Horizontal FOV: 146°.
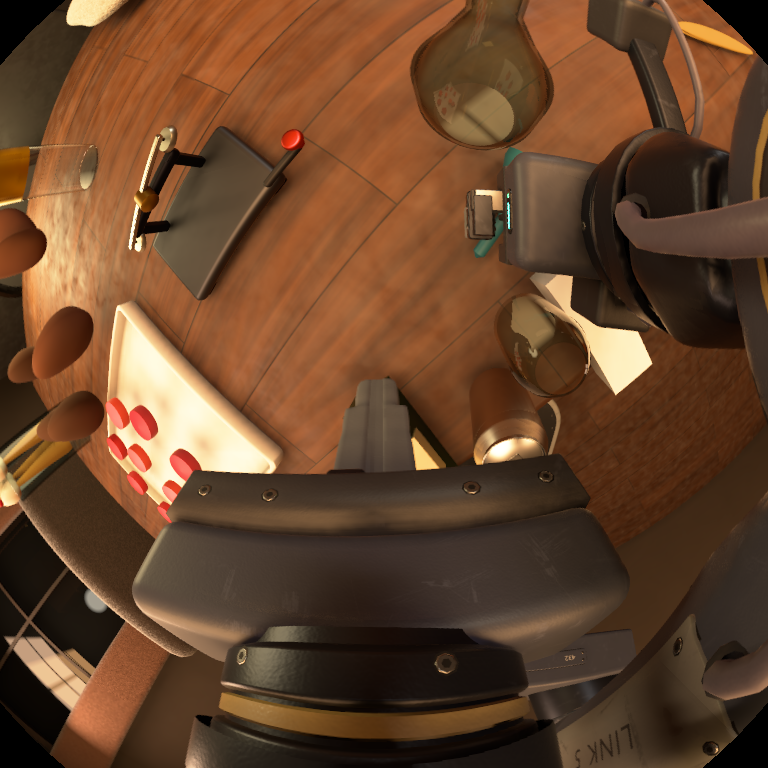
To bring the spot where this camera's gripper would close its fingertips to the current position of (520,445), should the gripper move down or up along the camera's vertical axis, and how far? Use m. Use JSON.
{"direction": "down", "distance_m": 0.037}

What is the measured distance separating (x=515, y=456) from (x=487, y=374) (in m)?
0.10

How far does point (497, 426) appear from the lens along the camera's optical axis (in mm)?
203

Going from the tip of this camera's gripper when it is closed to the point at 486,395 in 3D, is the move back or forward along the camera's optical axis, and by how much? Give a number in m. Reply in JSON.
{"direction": "forward", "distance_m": 0.083}

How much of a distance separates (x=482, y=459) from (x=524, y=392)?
0.257 feet

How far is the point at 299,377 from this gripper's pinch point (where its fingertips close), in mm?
208

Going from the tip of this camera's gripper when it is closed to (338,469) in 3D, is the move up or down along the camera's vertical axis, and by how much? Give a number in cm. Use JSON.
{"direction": "down", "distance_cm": 2.1}

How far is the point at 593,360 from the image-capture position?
0.765 ft

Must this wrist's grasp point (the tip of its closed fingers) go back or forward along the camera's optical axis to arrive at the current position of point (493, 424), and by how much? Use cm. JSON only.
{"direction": "forward", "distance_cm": 4.3}

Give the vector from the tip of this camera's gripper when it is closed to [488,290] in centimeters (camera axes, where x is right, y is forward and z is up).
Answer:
(10.1, 9.8, 9.4)

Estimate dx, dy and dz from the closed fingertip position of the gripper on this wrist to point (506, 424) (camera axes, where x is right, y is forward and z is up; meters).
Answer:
(0.090, 0.036, -0.023)

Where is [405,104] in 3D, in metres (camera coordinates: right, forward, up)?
(0.020, 0.192, 0.258)

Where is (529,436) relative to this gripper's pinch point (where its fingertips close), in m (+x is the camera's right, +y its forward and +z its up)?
(0.104, 0.026, -0.030)

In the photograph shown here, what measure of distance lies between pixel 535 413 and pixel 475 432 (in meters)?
0.05

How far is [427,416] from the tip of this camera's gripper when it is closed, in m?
0.18

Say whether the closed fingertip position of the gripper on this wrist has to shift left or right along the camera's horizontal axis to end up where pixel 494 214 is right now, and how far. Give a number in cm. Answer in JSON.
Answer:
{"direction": "right", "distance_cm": 6.2}

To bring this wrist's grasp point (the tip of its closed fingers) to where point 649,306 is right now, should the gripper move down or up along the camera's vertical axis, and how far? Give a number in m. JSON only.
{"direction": "up", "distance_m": 0.029}

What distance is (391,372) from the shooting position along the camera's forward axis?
1.051ft

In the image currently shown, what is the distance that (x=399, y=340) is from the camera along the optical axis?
11.90 inches

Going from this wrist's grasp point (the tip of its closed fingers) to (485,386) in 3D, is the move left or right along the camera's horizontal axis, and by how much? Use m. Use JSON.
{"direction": "right", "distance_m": 0.094}
